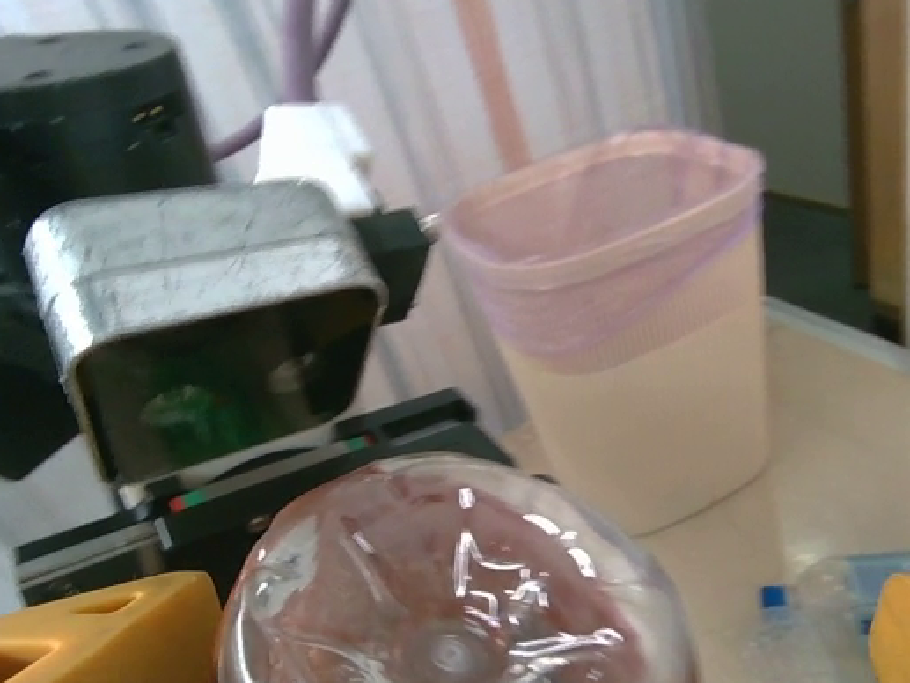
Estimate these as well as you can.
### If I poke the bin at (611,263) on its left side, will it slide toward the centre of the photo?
no

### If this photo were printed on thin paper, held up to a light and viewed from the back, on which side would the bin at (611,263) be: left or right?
left

